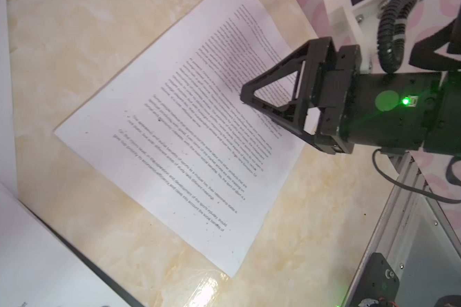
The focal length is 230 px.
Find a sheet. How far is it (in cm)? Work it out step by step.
Pixel: (190, 151)
Edges: (142, 53), (288, 172)
Size in pixels = sqrt((288 - 142)**2 + (172 - 53)**2) = 188 px
Actual size ~ 21.0 cm
Depth = focal length * actual size / size in pixels = 230 * 21.0 / 188 = 25.7 cm
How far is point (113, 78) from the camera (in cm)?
21.9
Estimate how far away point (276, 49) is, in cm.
32.5
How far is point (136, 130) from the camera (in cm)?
22.2
